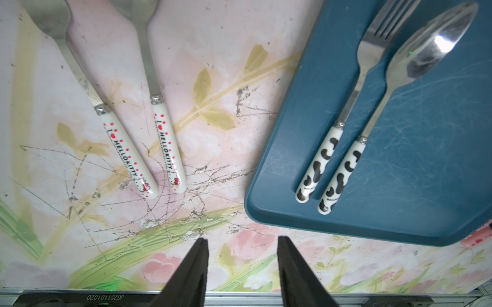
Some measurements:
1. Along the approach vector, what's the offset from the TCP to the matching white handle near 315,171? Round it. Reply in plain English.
Roughly 8 centimetres ahead of the tips.
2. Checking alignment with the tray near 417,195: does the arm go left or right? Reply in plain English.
Confirmed: right.
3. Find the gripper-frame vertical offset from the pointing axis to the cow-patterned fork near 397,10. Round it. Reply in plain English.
You need 11 centimetres up.
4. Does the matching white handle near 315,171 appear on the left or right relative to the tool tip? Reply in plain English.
My answer: right.
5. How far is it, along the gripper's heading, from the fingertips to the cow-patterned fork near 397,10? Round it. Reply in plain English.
About 8 centimetres, forward only.
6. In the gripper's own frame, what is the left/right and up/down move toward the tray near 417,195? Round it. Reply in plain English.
Move 22 centimetres right and 6 centimetres down.
